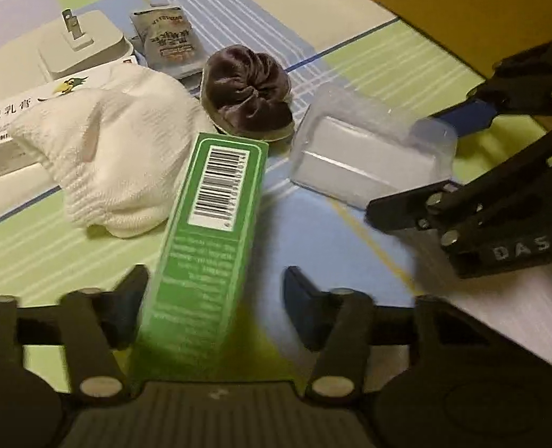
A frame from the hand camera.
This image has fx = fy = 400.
[INFO] the spot at pixel (x=3, y=345) distance from lens: 0.07 m
[INFO] distance between the spot at pixel (x=3, y=345) and the spot at pixel (x=203, y=231): 0.08 m
[INFO] distance from camera to the spot at pixel (x=364, y=87): 0.25 m
[INFO] the spot at pixel (x=507, y=8) camera distance: 0.21 m
[INFO] the spot at pixel (x=110, y=285) to the spot at pixel (x=78, y=358) dist: 0.12 m
[INFO] distance from camera to the spot at pixel (x=203, y=231): 0.14 m
[INFO] depth of the spot at pixel (x=110, y=285): 0.18 m
